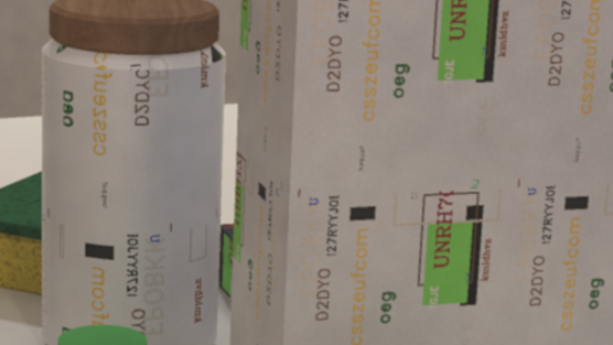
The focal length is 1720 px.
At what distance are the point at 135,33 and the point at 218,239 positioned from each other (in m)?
0.11

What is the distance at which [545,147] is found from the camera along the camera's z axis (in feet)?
1.75

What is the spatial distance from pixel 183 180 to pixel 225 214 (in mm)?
257

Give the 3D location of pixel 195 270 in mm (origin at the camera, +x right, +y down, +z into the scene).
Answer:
(-47, 42, 730)

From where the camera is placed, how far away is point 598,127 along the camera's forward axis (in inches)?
21.15

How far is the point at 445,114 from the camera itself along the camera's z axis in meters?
0.52

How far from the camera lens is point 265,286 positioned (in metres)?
0.54

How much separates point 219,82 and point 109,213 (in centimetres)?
7.2

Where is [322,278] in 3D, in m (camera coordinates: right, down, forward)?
(0.005, 0.032, 0.522)

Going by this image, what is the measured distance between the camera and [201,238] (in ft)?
2.39

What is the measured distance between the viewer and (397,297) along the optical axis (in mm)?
531

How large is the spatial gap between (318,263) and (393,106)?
0.05 metres

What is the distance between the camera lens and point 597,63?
0.53m

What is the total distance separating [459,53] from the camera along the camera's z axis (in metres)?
0.52

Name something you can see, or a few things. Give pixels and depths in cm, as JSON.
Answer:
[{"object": "jar", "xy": [132, 170], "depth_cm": 70.4}]
